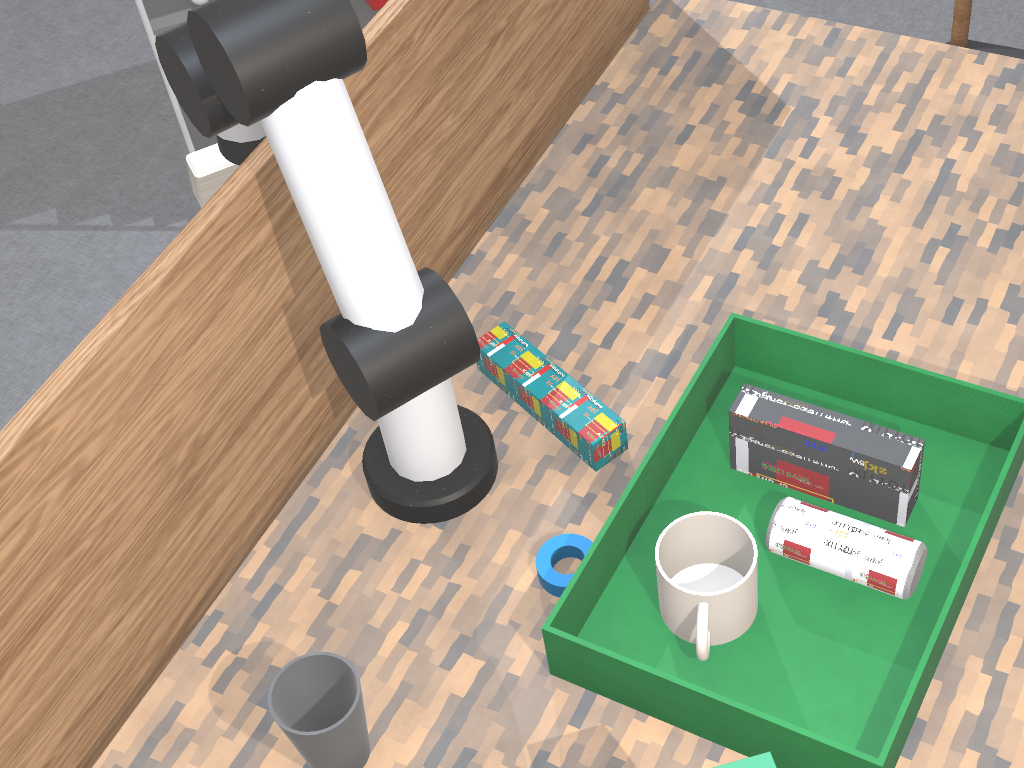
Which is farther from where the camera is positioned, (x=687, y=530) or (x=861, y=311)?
(x=861, y=311)

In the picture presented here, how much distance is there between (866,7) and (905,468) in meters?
2.334

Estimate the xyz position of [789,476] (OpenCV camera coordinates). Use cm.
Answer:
(26.0, 8.7, 145.5)

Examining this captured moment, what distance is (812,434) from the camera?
55.03 inches

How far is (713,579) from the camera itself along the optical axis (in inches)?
55.41

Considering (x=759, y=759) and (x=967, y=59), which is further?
(x=967, y=59)

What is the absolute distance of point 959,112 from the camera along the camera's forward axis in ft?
5.892

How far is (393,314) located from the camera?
134.1cm

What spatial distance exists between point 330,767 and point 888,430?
0.571 meters

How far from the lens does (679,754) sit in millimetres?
1305

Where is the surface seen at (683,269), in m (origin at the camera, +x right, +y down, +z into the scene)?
(0.186, -0.124, 1.682)

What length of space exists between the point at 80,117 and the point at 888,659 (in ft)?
8.871

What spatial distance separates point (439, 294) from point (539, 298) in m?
0.328

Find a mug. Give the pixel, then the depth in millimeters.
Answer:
(707, 567), 1417 millimeters

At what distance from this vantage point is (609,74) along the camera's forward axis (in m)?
1.921

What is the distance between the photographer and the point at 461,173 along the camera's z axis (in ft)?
5.683

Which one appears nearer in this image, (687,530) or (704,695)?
(704,695)

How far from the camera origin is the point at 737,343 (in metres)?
1.551
